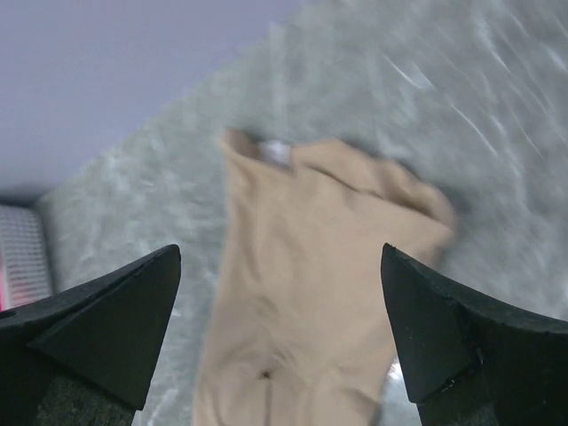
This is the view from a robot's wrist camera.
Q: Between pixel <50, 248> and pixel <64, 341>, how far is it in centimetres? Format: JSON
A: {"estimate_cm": 74.3}
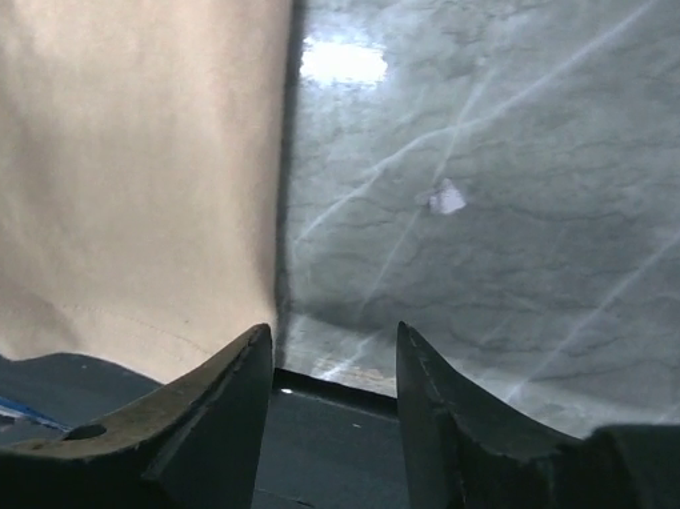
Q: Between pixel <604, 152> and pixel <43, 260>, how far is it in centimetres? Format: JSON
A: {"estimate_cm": 17.7}
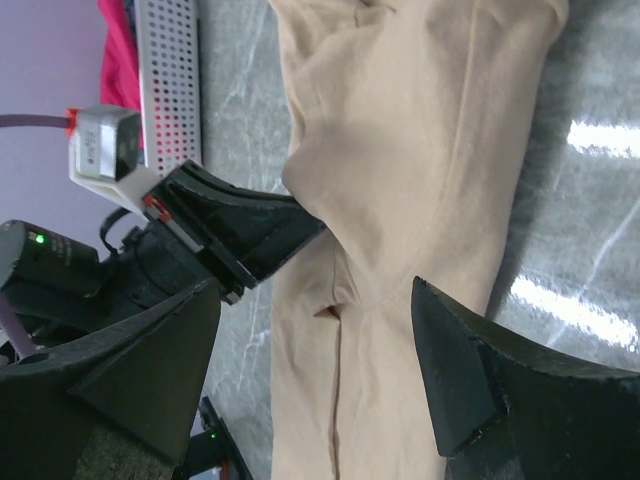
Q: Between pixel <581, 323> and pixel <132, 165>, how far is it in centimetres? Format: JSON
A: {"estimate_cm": 27.4}
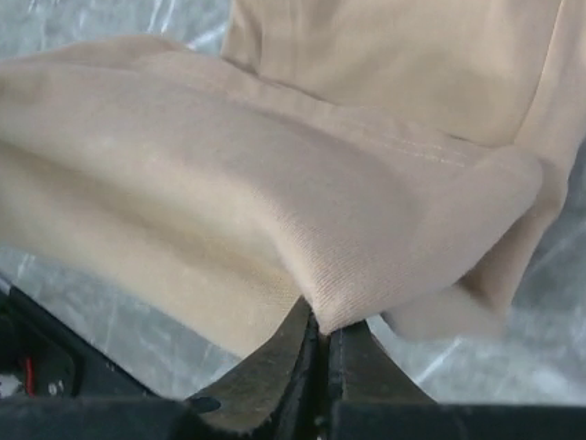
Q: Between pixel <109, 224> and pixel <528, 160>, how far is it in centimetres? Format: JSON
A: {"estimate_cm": 17.2}
